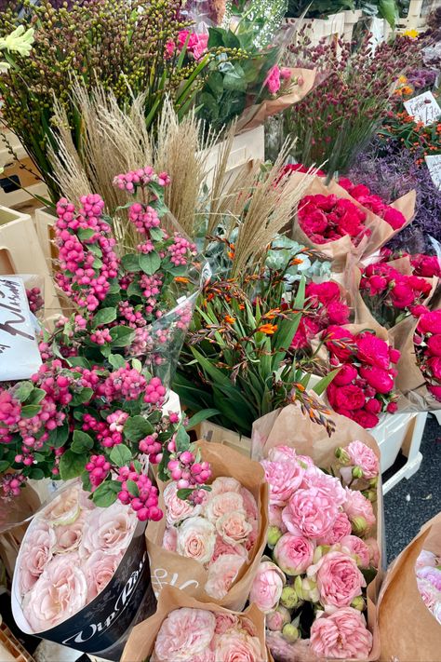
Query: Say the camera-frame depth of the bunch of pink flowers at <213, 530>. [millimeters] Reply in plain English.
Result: About 1076 mm from the camera.
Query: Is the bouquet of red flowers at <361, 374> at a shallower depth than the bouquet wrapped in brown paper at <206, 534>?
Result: No
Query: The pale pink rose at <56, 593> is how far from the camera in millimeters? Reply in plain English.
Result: Its depth is about 950 mm.
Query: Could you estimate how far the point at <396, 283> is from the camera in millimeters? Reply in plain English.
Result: The point at <396, 283> sits about 1726 mm away.
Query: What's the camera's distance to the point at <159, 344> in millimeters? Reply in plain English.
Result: Around 1087 mm.
